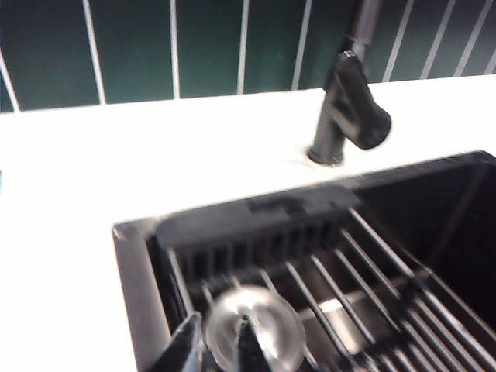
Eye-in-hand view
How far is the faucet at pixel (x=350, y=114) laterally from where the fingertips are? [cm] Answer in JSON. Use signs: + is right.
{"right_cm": 10.3}
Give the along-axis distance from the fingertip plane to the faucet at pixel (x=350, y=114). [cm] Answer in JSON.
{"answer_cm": 28.1}
